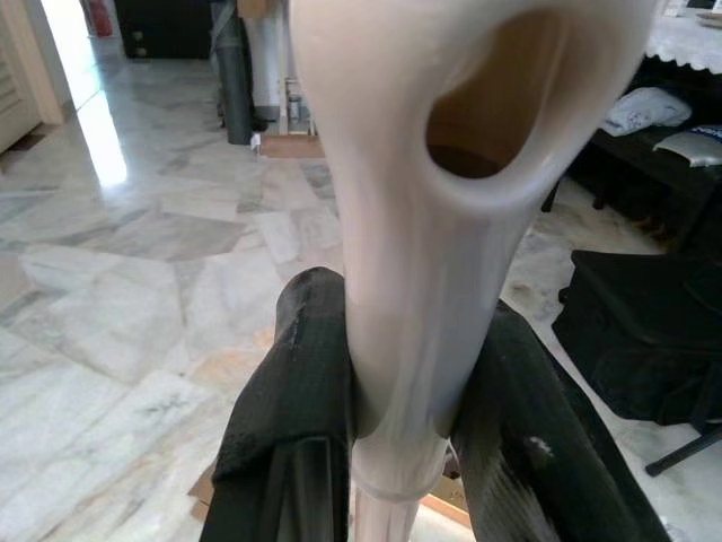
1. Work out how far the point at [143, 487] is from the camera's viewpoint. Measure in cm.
In this image, the depth of the point at [143, 487] is roughly 84.8 cm.
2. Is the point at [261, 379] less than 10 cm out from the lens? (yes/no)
yes
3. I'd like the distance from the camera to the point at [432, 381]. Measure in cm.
The depth of the point at [432, 381] is 6.6 cm.
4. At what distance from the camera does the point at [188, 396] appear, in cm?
The point at [188, 396] lies at roughly 100.8 cm from the camera.
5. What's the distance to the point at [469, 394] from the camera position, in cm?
The camera is separated from the point at [469, 394] by 7.1 cm.
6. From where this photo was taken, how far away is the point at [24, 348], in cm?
Relative to the camera, the point at [24, 348] sits at a depth of 108.9 cm.
